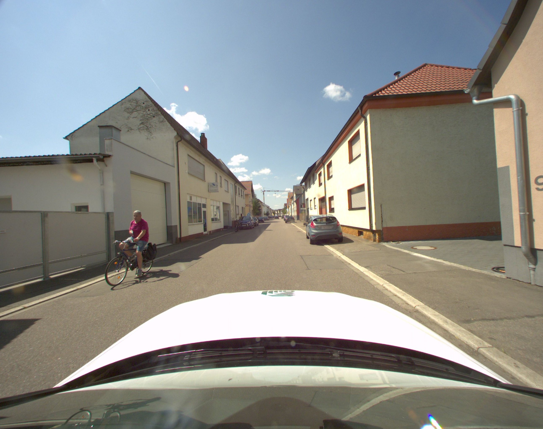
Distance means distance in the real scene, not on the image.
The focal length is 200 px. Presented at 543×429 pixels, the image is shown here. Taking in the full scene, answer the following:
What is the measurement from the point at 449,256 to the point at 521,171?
313 centimetres

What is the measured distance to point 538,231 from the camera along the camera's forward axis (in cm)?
352

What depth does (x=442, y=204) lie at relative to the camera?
9137 millimetres

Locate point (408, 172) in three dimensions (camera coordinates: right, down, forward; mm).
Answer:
(6040, -1823, 9232)

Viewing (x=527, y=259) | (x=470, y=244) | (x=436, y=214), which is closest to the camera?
(x=527, y=259)

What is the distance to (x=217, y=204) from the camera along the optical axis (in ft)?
72.5

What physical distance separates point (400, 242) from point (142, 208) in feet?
40.1

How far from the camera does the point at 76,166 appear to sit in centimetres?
802

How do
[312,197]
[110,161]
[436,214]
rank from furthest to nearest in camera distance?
1. [312,197]
2. [436,214]
3. [110,161]

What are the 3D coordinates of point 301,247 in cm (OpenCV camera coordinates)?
(120, 157, 930)

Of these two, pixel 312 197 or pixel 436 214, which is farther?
pixel 312 197

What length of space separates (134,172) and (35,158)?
119 inches

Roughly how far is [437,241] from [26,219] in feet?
44.7

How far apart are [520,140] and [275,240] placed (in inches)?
395

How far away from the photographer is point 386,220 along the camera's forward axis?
9213mm

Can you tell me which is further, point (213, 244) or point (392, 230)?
point (213, 244)

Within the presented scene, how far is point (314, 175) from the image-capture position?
25.2 metres

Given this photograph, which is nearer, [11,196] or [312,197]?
[11,196]

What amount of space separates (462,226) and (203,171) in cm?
1806

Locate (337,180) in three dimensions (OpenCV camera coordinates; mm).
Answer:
(4569, -2393, 14881)

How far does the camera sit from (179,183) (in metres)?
13.6

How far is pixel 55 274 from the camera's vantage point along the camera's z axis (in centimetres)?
596

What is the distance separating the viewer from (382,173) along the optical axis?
30.4 ft
